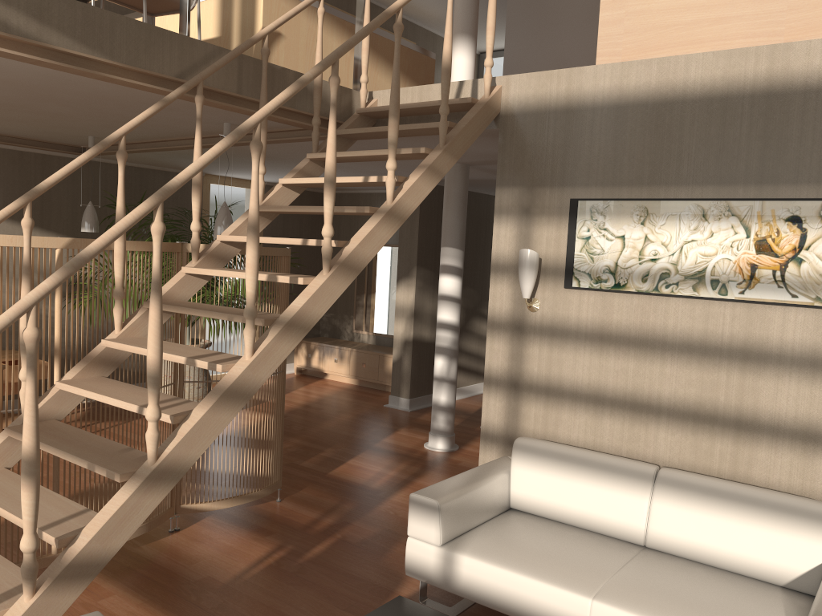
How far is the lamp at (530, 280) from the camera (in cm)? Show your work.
Endpoints: (529, 248), (529, 310)
Physical size ≈ 34.5 cm
Size in pixels = 310 - 248 = 62 px
Focal length ≈ 710 px
Depth = focal length · physical size / size in pixels = 710 · 34.5 / 62 = 395.1 cm
